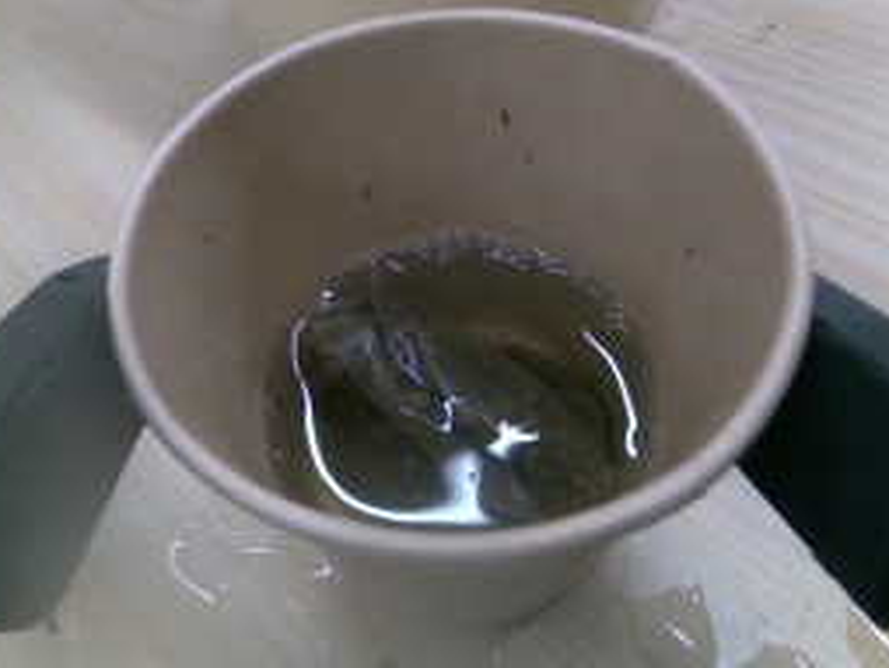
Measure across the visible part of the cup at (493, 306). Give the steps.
Real size ≈ 6.1 cm
Edge pixels: (210, 94), (716, 474)
Apparent size = √((716 - 210)² + (474 - 94)²) = 633 px
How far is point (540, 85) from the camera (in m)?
0.095
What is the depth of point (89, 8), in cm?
26.6
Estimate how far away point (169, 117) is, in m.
0.224
